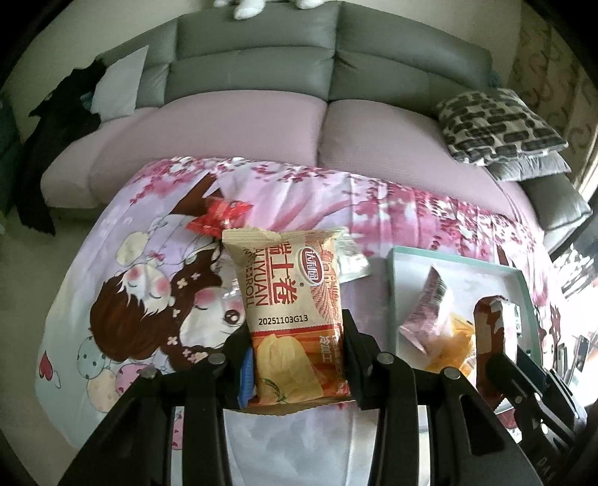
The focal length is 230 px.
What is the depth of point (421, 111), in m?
0.697
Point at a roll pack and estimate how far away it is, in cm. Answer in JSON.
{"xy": [291, 310], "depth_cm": 9.7}
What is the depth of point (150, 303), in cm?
25.2
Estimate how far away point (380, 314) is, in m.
0.264
